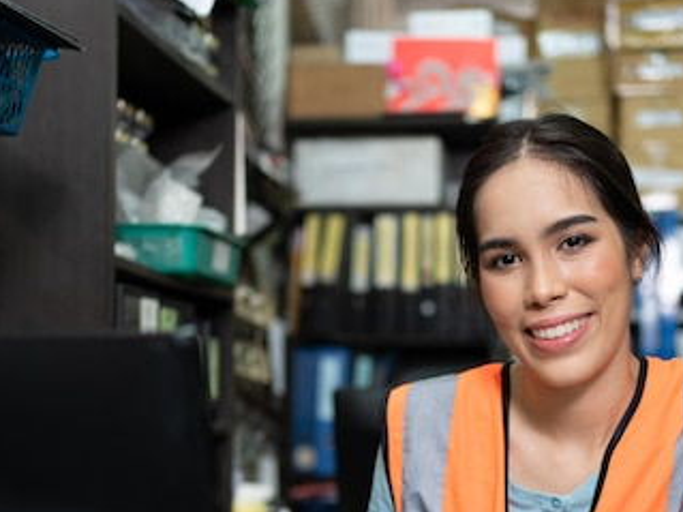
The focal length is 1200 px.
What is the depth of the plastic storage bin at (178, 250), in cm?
231.6
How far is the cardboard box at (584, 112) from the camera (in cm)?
503.5
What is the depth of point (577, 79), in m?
5.027
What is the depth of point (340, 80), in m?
4.475
